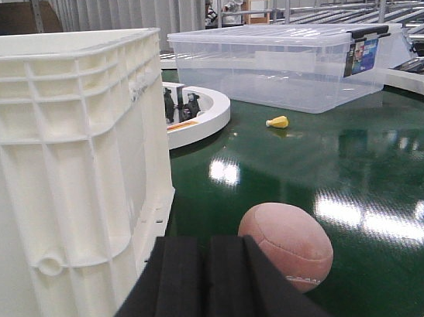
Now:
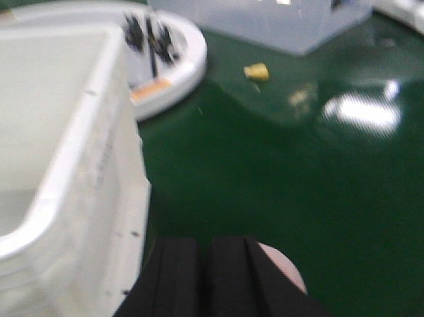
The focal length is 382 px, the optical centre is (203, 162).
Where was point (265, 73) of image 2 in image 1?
[285, 122]
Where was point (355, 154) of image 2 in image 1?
[373, 174]
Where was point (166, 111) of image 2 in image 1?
[192, 147]
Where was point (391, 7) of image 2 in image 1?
[402, 81]
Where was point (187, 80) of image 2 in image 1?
[212, 123]
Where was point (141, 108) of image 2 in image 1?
[169, 140]
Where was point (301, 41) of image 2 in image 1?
[318, 100]
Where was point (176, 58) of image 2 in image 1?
hidden
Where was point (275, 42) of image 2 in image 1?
[294, 103]
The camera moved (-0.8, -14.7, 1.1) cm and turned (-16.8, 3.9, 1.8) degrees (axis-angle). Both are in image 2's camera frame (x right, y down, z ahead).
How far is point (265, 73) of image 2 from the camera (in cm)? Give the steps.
Match in image 1: (285, 122)
Lens distortion: small
Without the rotation = (285, 122) rotated by (16.8, -3.9, -1.8) degrees = (260, 0)
Disparity in y = 0 − 73 = -73 px
Pixels from centre = 0 − 162 = -162 px
Depth = (focal length × move down − pixels from centre × move ahead) ÷ disparity = (382 × (-14.7) − (-162) × 1.1) ÷ (-73) = (-5615.4 − (-178.2)) ÷ (-73) = -5437.2 ÷ (-73) = 74.5 cm
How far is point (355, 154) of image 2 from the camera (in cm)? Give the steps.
Match in image 1: (373, 174)
Lens distortion: small
Without the rotation = (373, 174) rotated by (16.8, -3.9, -1.8) degrees = (347, 56)
Disparity in y = 56 − 154 = -98 px
Pixels from centre = 56 − 162 = -106 px
Depth = (focal length × move down − pixels from centre × move ahead) ÷ disparity = (382 × (-14.7) − (-106) × 1.1) ÷ (-98) = (-5615.4 − (-116.6)) ÷ (-98) = -5498.8 ÷ (-98) = 56.1 cm
